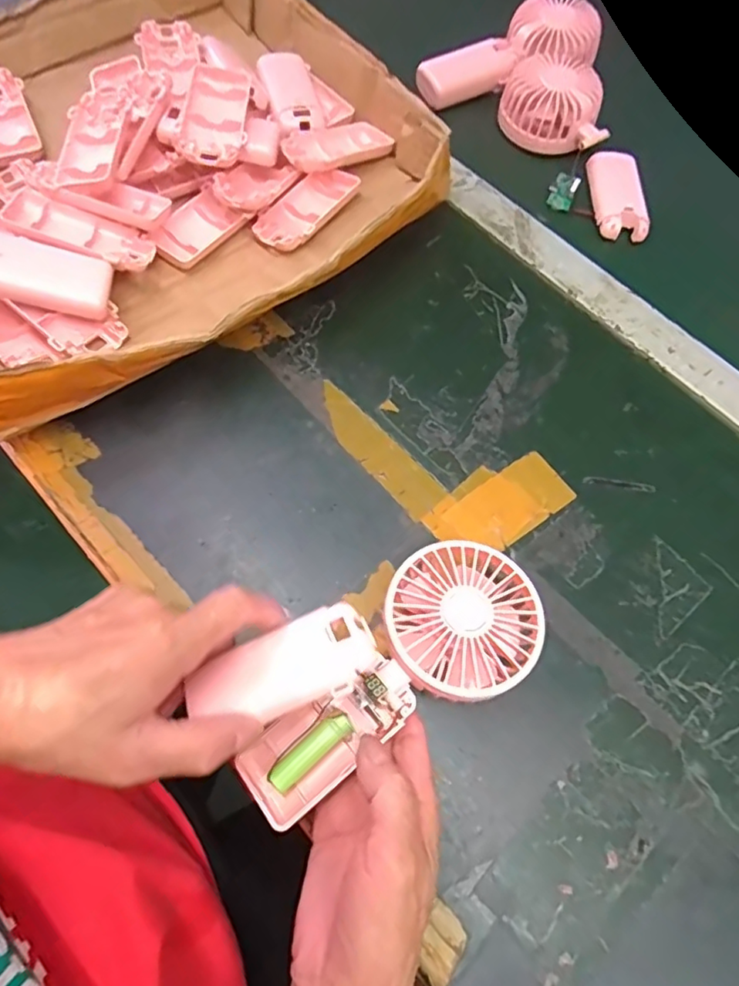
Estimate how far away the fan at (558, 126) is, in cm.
48.9
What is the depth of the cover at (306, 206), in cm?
45.4
